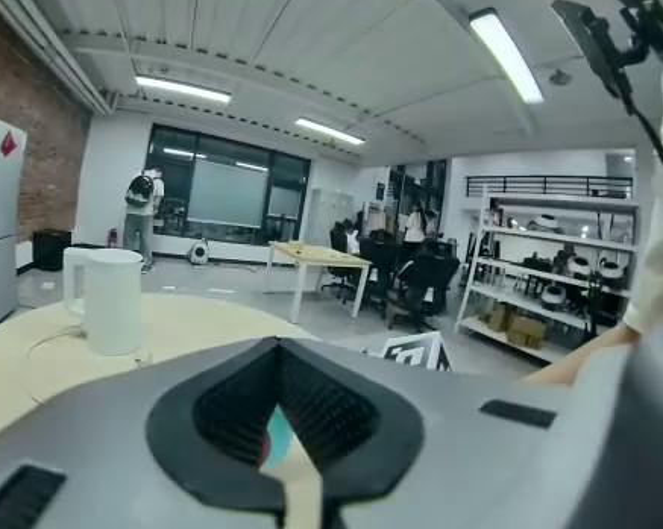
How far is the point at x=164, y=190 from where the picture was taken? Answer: Its depth is about 11.6 feet.
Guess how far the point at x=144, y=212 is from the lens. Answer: Approximately 8.4 feet.
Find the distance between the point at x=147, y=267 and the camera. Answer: It's about 9.4 feet away.
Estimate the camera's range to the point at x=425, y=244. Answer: Depth: 8.9 feet.
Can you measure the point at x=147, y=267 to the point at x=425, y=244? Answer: They're about 12.9 feet apart.
